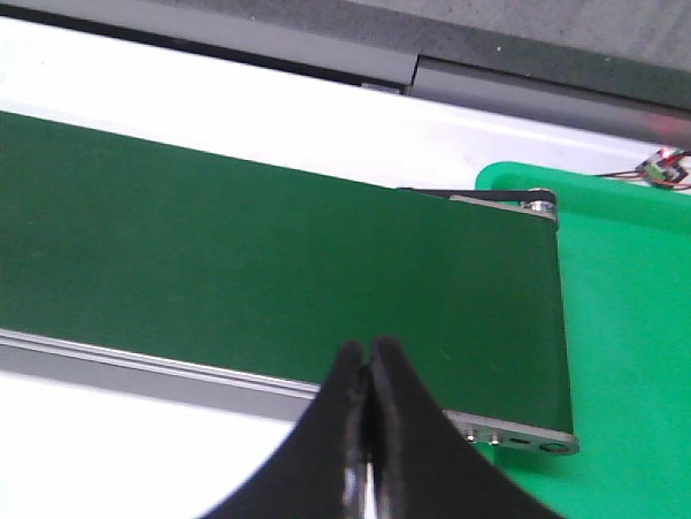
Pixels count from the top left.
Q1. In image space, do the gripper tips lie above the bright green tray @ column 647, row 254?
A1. No

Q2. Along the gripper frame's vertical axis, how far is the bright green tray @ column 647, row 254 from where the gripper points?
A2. Down 12.0 cm

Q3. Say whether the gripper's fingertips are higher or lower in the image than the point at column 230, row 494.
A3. Higher

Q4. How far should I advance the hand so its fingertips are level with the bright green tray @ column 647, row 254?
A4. 35.1 cm

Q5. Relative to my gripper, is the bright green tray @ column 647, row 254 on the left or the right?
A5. Right

